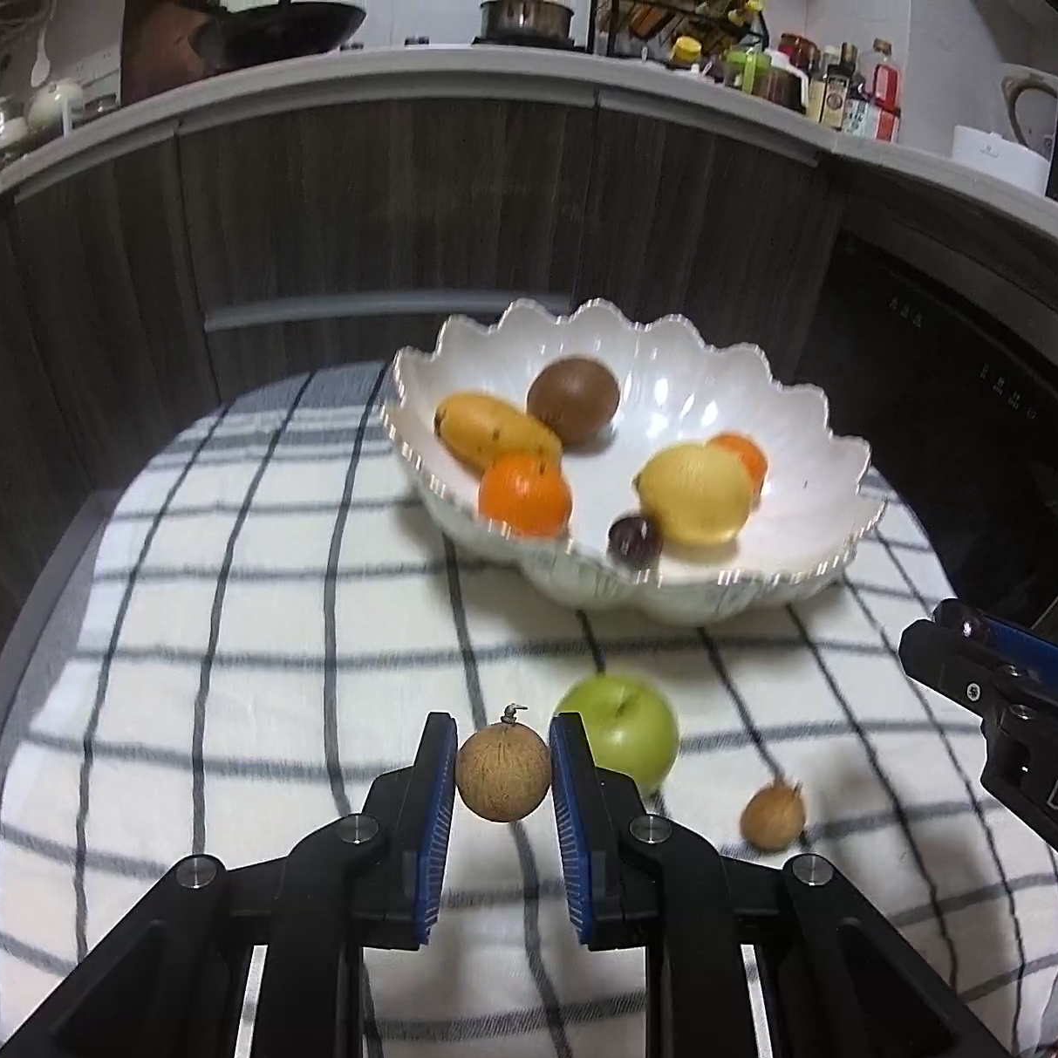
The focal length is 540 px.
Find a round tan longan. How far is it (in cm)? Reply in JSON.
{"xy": [503, 773], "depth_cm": 10.6}
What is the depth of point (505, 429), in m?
0.284
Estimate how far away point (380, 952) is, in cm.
15.0
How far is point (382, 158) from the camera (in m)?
0.537
